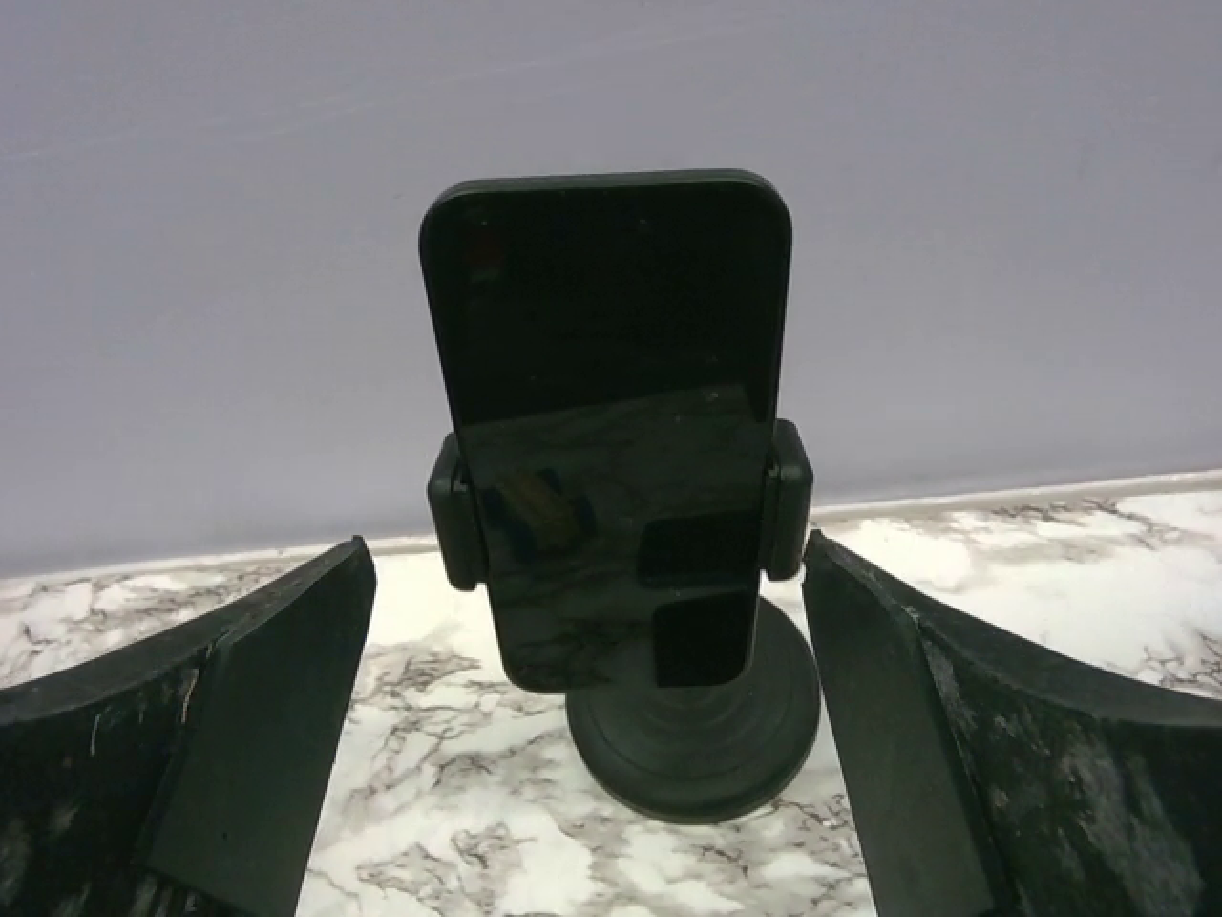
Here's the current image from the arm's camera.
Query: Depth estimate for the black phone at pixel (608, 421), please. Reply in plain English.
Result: About 16.2 centimetres.
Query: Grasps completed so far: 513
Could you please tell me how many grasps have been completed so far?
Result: 513 grasps
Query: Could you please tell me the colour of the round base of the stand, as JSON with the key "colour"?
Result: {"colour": "black"}
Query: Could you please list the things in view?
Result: A phone, a phone holder, a marbled surface, a plain grey backdrop and two gripper jaws.
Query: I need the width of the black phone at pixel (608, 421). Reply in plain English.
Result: That'd be about 7.0 centimetres.
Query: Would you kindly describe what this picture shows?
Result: A smartphone with a dark screen sits upright in a holder on a marble-patterned surface against a plain greyish wall, with two gripper jaws in the foreground.
